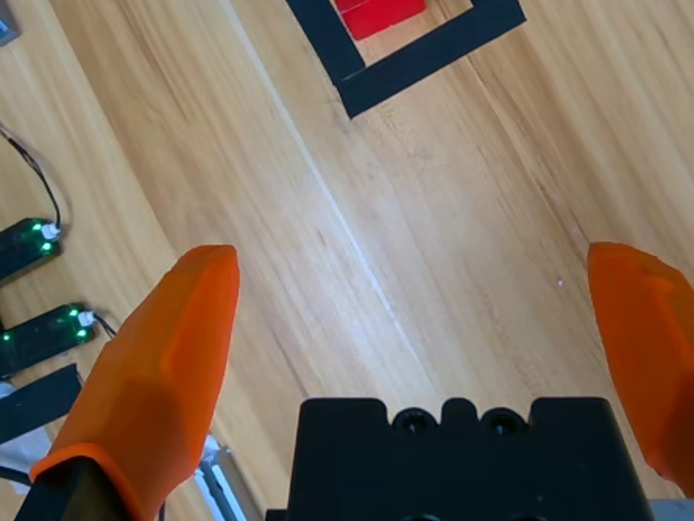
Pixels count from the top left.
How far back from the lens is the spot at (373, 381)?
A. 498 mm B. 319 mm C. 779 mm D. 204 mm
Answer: B
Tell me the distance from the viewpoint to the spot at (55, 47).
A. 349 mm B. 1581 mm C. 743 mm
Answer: A
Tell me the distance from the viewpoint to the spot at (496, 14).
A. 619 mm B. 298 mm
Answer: B
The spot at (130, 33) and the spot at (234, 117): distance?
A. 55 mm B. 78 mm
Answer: B
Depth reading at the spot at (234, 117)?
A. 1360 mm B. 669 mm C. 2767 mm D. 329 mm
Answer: D
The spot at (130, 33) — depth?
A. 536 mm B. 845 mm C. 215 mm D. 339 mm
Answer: D
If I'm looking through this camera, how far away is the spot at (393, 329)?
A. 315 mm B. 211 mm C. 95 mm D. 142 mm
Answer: A
